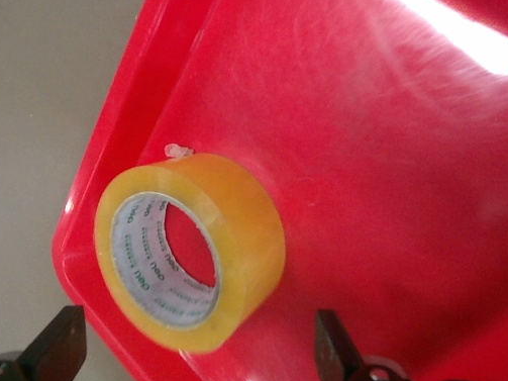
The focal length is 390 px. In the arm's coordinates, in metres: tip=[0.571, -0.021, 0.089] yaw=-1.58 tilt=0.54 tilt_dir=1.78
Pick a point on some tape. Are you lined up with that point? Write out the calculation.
Tape: at (192, 250)
Where the gripper would land: (257, 268)
Gap right in the image: about -0.068 m
Gap up in the image: about -0.018 m (measured parallel to the ground, though from here the point appears above the landing spot)
Image right, in the arm's axes = (cos(yaw), sin(yaw)) = (cos(-1.58), sin(-1.58)) = (-0.009, -1.000)
Image up, in the arm's axes = (-sin(yaw), cos(yaw)) = (1.000, -0.009)
Move = gap right * image right + gap up * image up = -0.068 * (-0.009, -1.000) + (-0.018) * (1.000, -0.009) = (-0.017, 0.068) m
New position = tip + move = (0.571, -0.021) + (-0.017, 0.068) = (0.554, 0.047) m
Distance to move = sqrt((-0.017)^2 + 0.068^2) = 0.070 m
Lined up (within 0.02 m)? 0.070 >= 0.02, so no
